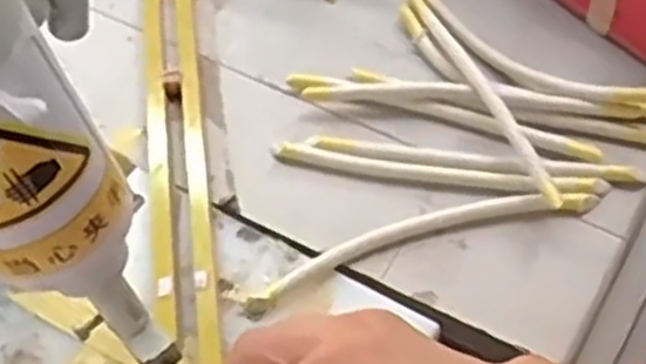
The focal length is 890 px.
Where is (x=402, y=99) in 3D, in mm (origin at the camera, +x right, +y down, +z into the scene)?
(47, -48, 514)

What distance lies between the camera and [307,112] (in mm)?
529

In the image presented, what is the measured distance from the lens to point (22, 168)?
280 mm

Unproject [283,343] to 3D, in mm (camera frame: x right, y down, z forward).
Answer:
(-16, 70, 404)

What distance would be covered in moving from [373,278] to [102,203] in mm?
179

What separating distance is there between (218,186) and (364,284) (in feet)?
0.34

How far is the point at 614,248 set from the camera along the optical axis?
1.486 ft

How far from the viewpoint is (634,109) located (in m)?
0.48

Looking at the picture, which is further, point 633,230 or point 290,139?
point 290,139

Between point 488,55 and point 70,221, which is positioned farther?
point 488,55

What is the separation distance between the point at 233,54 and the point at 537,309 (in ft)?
0.81

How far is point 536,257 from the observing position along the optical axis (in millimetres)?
456

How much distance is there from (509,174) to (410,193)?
0.06 m

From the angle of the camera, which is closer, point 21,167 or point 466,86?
point 21,167

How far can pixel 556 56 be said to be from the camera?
1.753ft

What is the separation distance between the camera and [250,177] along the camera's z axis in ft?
1.67

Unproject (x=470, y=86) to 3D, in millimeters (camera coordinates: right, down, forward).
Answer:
(84, -55, 501)

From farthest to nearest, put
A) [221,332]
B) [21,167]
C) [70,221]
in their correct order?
[221,332], [70,221], [21,167]

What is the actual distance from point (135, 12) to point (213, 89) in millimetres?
85

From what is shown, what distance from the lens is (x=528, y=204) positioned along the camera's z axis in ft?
1.53

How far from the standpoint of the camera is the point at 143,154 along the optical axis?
532 millimetres

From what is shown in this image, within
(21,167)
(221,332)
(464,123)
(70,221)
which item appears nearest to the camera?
(21,167)
